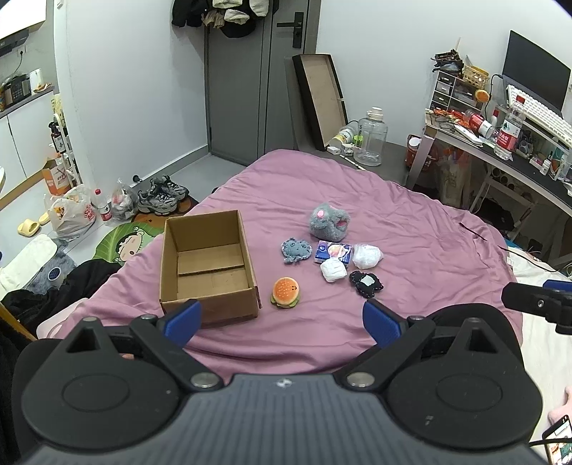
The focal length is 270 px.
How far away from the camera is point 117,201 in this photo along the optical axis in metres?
1.220

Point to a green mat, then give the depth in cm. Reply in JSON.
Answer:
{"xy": [125, 243], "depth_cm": 115.0}

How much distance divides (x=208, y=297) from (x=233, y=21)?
133.7 cm

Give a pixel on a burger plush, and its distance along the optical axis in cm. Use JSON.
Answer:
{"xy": [285, 292], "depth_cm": 46.8}

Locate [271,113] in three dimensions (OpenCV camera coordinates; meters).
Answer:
(-0.067, -0.728, 1.441)

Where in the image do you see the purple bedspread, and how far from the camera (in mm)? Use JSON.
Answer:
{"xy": [411, 229], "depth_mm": 640}

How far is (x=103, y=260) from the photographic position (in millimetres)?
1006

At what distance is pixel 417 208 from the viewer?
2.278ft

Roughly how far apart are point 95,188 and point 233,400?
1.526m

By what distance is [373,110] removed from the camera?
2.804ft

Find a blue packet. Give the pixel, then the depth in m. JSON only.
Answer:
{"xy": [334, 251], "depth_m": 0.542}

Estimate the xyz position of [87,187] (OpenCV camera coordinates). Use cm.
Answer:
(-113.0, -29.3, 121.7)

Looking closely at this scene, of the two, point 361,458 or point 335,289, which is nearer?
point 361,458

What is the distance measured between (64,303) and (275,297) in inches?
35.85

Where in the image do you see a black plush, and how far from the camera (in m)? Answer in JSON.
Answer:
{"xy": [365, 283], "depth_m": 0.479}

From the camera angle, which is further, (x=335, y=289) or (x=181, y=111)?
(x=181, y=111)

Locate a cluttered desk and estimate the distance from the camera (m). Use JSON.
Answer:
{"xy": [501, 143], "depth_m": 0.575}

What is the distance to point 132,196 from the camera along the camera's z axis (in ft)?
4.105

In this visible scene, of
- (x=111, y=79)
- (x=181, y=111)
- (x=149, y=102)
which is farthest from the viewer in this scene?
(x=181, y=111)

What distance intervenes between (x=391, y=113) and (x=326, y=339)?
3.656 ft

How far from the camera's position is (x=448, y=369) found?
0.056 m

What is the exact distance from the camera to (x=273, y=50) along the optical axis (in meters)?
1.181

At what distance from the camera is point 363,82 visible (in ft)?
3.519
